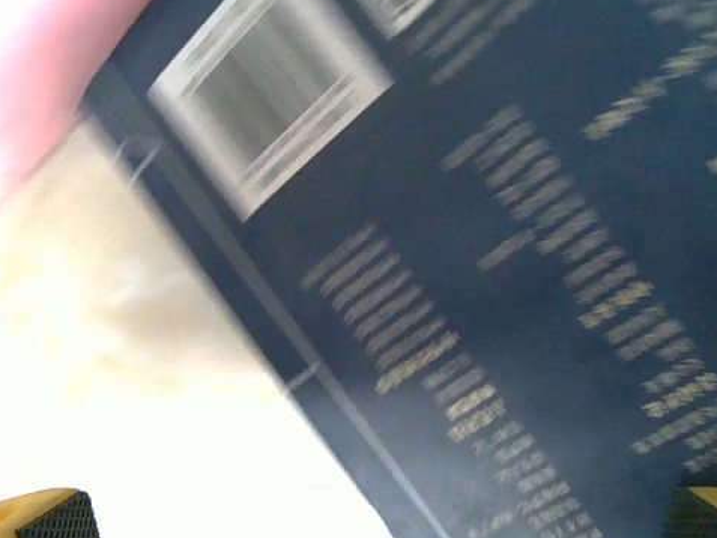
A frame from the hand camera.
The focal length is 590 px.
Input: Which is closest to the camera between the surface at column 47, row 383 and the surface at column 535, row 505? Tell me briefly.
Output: Looks like the surface at column 535, row 505.
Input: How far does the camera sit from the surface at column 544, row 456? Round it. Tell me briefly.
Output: Roughly 4 inches from the viewpoint.
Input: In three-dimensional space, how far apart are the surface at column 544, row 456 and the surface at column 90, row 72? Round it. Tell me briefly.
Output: Estimated: 4 inches.
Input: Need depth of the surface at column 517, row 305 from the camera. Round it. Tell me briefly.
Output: 4 inches.
